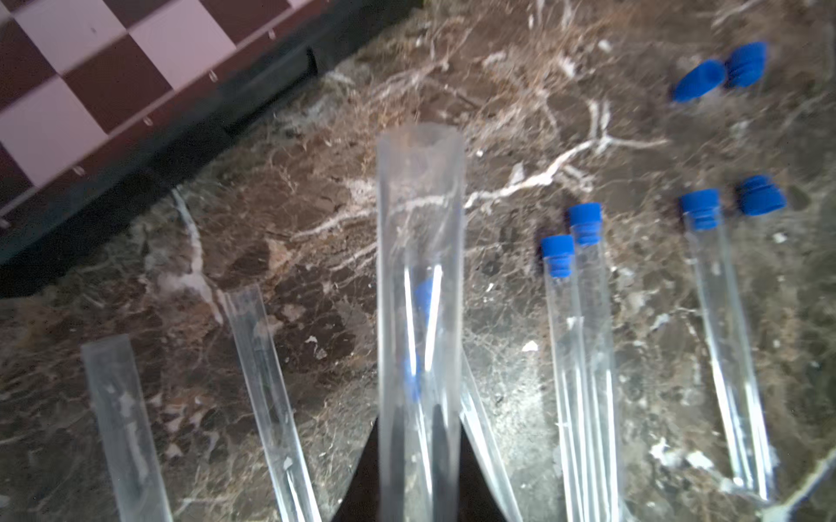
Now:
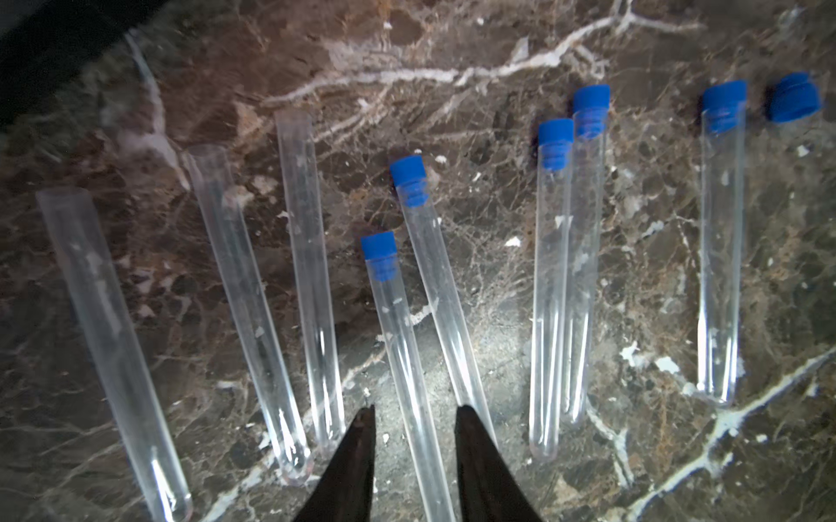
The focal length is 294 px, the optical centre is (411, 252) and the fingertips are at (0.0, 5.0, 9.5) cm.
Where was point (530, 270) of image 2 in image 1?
[549, 373]
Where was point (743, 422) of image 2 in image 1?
[790, 518]
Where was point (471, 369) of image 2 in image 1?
[503, 486]
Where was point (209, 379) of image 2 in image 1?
[235, 520]
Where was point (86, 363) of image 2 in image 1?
[109, 513]
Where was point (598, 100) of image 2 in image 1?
[591, 216]
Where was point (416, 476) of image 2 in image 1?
out of view
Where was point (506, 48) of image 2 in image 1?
[504, 173]
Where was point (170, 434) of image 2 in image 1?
out of view
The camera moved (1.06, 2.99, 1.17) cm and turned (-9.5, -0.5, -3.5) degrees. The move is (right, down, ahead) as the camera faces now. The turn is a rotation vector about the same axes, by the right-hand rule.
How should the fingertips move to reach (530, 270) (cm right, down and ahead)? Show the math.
Match in image 1: (549, 373)
Lens distortion: small, but non-square pixels can throw off triangulation
Depth by eye ≈ 15.3 cm
Right of the camera = (x − centre x) × depth ÷ focal length = (530 − 411) × 15.3 ÷ 294 = 6.2 cm
Down from the camera = (y − centre y) × depth ÷ focal length = (270 − 252) × 15.3 ÷ 294 = 0.9 cm
Offset = (right, down, depth) − fingertips = (6.2, 0.9, 15.3) − (0.0, 5.0, 9.5) = (6.2, -4.1, 5.8) cm
Is that point where the fingertips would close? no
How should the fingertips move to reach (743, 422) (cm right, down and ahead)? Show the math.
Match in image 1: (790, 518)
Lens distortion: small
Corrected for the turn = (790, 518) rotated by (9.5, 0.5, 3.5) degrees = (735, 461)
Disparity in y = 461 − 422 = 39 px
Pixels from centre = 461 − 252 = 209 px
Depth = (focal length × move down − pixels from centre × move ahead) ÷ disparity = (294 × 2.99 − 209 × 1.17) ÷ 39 = (879.06 − 244.53) ÷ 39 = 634.53 ÷ 39 = 16.3 cm
Right of the camera ≈ 18.6 cm
Down from the camera ≈ 8.9 cm
Offset = (right, down, depth) − fingertips = (18.6, 8.9, 16.3) − (0.0, 5.0, 9.5) = (18.6, 3.9, 6.8) cm
Is that point where the fingertips would close? no
